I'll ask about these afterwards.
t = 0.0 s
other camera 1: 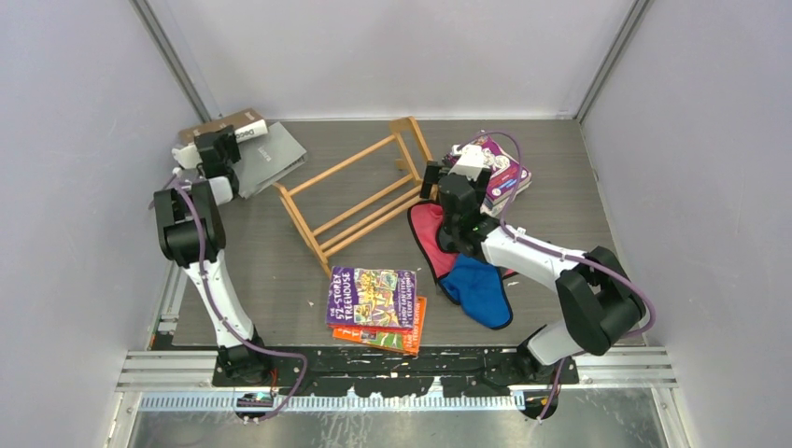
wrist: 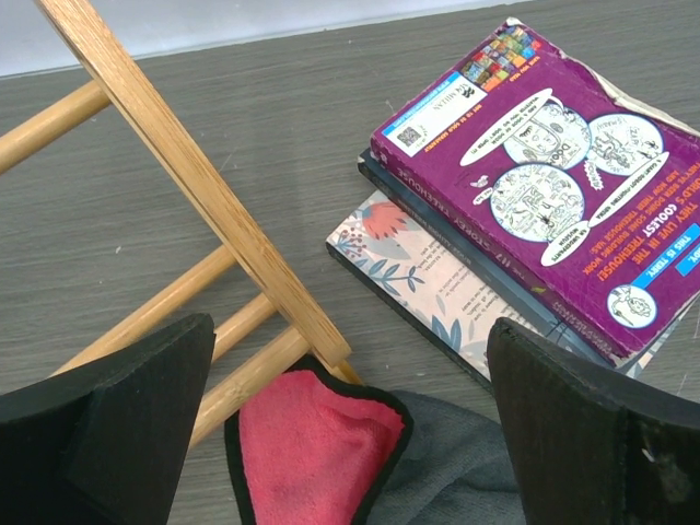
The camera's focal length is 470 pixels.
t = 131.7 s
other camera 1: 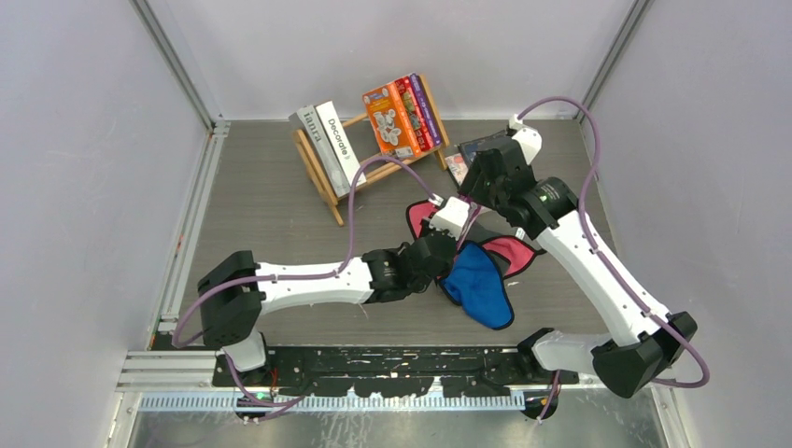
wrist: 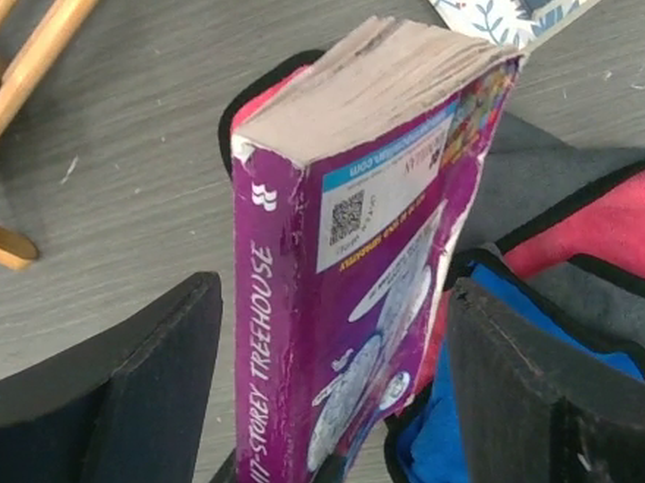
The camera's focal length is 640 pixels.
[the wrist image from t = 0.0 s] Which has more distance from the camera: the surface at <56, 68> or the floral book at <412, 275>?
Looks like the surface at <56, 68>.
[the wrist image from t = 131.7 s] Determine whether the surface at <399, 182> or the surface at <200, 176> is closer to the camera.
That's the surface at <399, 182>.
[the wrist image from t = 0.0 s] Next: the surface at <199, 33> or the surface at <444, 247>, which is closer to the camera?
Going with the surface at <444, 247>.
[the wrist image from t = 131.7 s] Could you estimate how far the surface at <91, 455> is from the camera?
7.6 cm from the camera.
